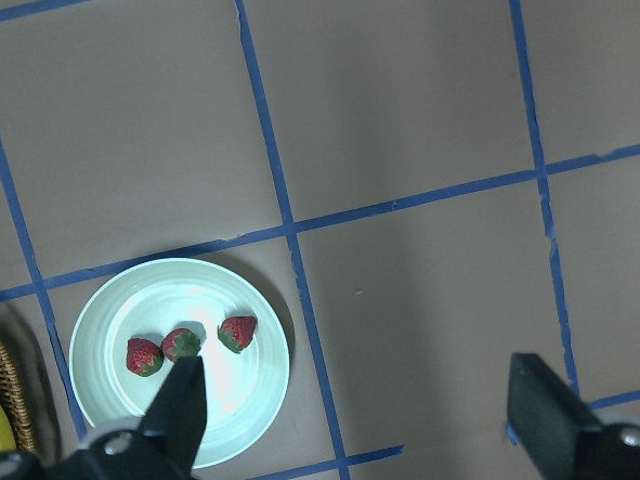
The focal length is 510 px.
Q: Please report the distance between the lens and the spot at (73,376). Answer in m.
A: Depth: 0.453m.
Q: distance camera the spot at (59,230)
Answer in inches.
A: 18.2in or so.
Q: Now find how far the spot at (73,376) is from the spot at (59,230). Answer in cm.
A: They're about 13.3cm apart.
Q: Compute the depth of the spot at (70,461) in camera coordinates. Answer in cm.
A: 10.2cm.
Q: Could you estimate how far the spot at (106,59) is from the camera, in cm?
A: Looks like 44.6cm.
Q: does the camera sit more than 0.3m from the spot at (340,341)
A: Yes
